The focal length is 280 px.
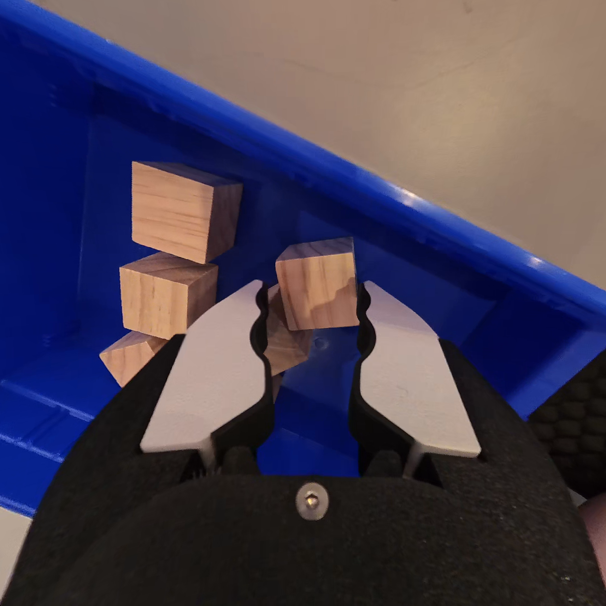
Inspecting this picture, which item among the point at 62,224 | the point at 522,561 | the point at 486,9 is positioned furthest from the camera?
the point at 62,224

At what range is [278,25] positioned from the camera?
0.443ft

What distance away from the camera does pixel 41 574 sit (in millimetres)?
46

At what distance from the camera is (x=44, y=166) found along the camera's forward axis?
0.507ft

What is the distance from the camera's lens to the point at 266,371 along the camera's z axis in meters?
0.080

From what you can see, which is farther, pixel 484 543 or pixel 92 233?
pixel 92 233

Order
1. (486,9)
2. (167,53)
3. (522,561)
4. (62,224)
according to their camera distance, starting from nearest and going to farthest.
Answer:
(522,561)
(486,9)
(167,53)
(62,224)

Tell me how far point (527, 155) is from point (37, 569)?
0.214 m

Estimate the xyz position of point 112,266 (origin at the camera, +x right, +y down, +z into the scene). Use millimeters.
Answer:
(-131, -25, 203)

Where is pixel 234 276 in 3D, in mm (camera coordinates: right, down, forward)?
(-45, -17, 191)

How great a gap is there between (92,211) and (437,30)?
0.704 feet

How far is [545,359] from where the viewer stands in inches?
5.28

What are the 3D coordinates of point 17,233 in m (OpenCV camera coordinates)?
(-0.152, -0.037, 0.159)

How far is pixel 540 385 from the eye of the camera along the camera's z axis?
0.135 meters

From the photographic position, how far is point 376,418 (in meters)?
0.067

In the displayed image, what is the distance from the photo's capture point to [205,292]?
0.586 ft

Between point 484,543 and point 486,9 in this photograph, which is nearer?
point 484,543

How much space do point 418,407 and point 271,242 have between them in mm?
134

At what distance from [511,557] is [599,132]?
0.185 m

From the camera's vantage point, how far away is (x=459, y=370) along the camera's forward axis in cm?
7.9

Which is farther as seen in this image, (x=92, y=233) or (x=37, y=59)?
(x=92, y=233)

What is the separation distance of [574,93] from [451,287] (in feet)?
0.342

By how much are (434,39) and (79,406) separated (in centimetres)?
29.1
